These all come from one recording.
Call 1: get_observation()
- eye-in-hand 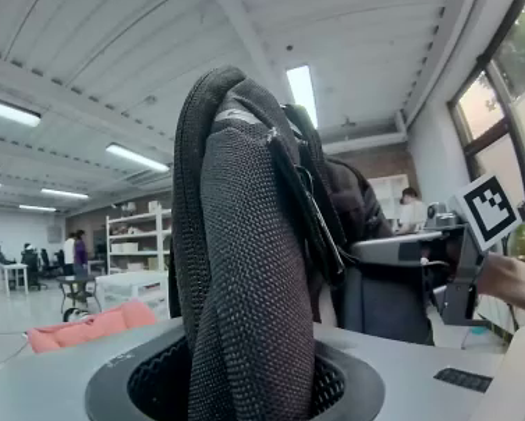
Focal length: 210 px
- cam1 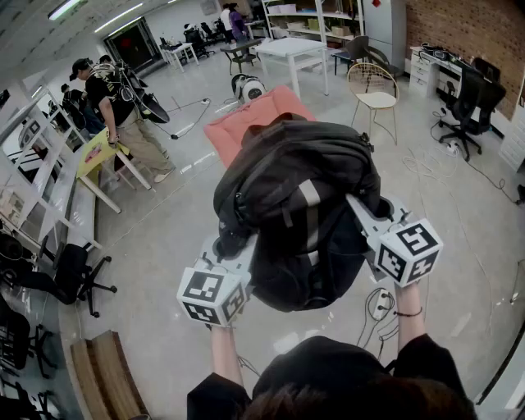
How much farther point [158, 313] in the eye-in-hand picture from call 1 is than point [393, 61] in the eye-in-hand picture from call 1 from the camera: 0.95 m.
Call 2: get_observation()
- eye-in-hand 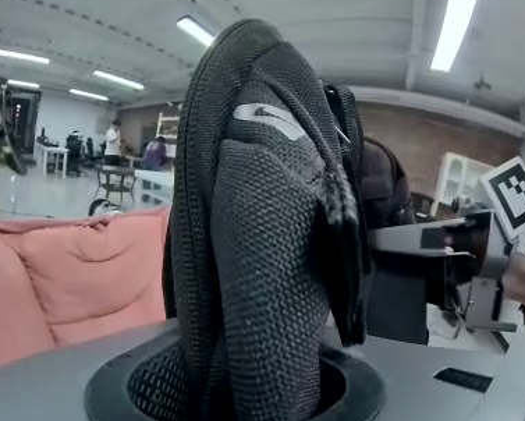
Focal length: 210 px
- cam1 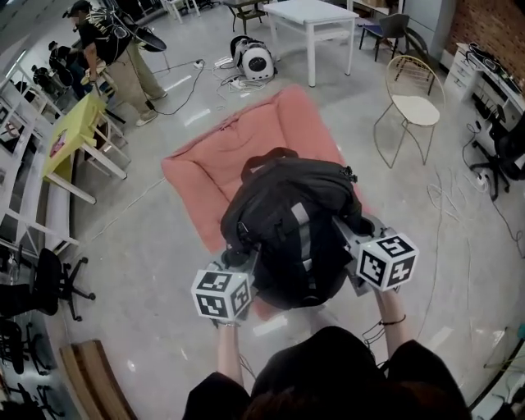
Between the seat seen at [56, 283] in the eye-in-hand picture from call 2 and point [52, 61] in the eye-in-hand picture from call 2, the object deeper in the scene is point [52, 61] in the eye-in-hand picture from call 2.
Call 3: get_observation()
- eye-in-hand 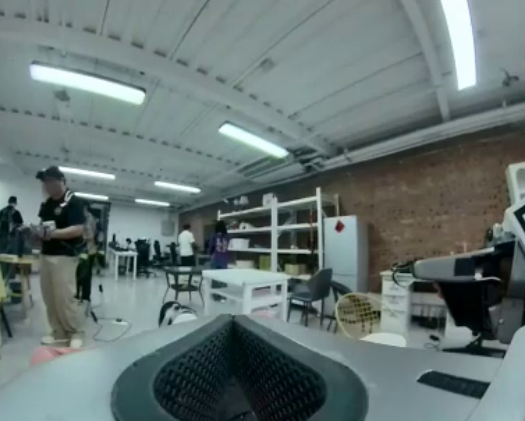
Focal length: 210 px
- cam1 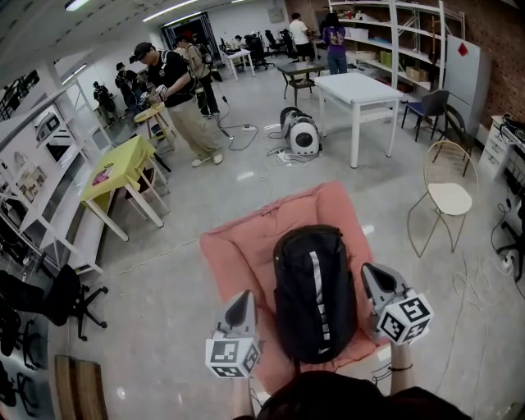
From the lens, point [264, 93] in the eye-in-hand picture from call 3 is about 2.52 m away.
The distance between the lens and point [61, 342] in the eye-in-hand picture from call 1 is 0.53 m.
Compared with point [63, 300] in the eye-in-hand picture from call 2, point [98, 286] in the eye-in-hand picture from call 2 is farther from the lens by 0.08 m.
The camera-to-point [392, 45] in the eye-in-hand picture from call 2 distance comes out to 2.07 m.
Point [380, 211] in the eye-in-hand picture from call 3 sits 3.35 m from the camera.
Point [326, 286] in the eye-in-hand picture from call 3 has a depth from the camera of 2.69 m.
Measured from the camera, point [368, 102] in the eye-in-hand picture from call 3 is 2.64 m away.
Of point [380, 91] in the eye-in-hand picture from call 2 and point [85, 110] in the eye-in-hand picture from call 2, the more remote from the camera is point [85, 110] in the eye-in-hand picture from call 2.
